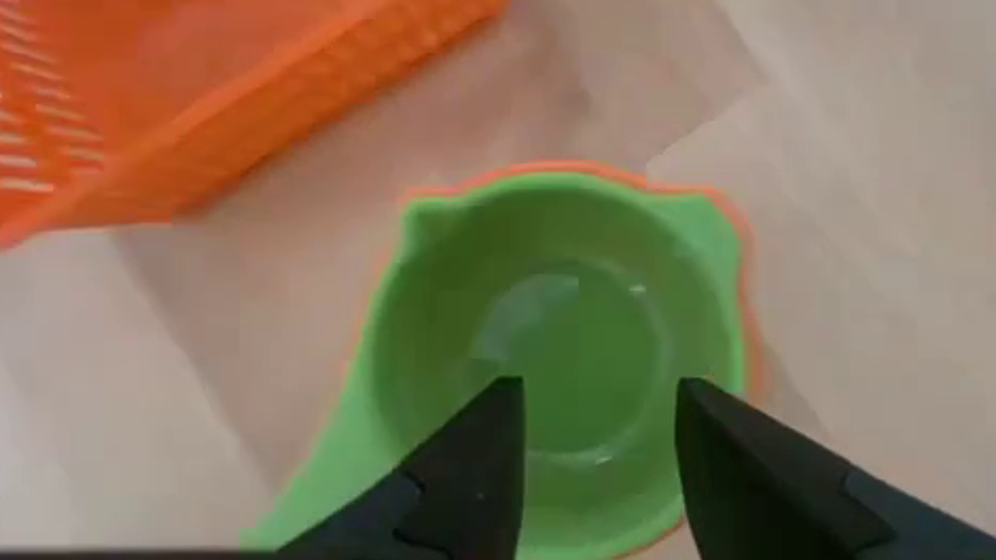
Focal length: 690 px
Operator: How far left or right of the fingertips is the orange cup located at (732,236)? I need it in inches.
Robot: Right 1.1 in.
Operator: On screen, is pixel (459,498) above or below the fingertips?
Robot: Below.
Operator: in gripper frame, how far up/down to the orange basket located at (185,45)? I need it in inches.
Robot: Up 2.1 in.
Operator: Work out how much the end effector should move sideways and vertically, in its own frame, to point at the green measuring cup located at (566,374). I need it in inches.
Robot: Left 0.2 in and down 1.0 in.
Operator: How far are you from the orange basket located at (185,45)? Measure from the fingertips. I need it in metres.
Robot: About 0.182 m.
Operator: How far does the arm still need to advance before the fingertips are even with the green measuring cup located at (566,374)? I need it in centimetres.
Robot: About 6.5 cm.
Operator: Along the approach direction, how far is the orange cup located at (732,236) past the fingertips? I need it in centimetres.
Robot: About 4.1 cm.
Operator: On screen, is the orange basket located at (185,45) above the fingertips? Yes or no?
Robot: Yes.
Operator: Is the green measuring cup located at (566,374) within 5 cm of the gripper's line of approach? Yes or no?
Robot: Yes.
